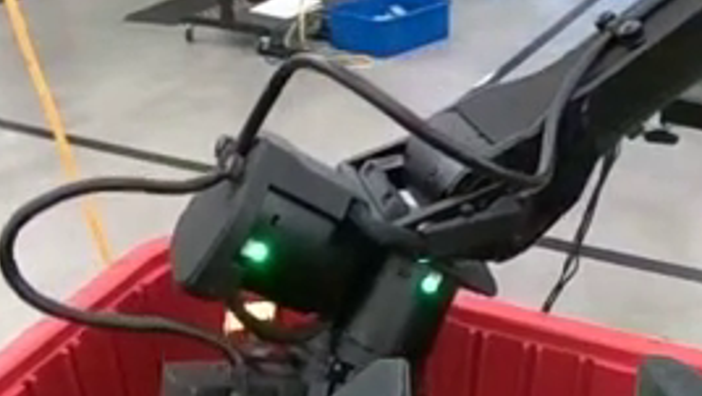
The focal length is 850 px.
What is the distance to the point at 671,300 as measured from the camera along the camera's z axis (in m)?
2.315

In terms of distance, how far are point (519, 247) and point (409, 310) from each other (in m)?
0.059

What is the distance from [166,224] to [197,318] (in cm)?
238.2

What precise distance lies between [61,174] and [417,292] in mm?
3067

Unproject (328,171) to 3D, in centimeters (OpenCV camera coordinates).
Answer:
(-0.9, -1.2, 39.2)

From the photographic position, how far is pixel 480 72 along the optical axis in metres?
3.926

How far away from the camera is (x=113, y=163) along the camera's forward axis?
329.9 centimetres

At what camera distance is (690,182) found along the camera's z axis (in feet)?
9.557

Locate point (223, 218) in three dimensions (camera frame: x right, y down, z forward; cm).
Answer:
(-5.2, 0.9, 36.4)

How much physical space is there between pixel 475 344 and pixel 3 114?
3.710 m

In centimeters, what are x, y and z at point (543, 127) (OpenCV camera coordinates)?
(8.9, -3.3, 38.6)

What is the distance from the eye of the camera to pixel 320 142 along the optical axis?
337.4 cm

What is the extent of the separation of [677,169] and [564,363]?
2.797m

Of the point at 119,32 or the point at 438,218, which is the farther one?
the point at 119,32

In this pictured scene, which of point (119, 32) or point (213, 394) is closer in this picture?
point (213, 394)

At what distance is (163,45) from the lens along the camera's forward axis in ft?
14.898

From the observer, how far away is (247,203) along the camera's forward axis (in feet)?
1.178

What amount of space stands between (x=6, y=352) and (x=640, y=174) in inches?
111.56

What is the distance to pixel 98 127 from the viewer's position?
3.651m

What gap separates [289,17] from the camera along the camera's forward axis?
438.9cm
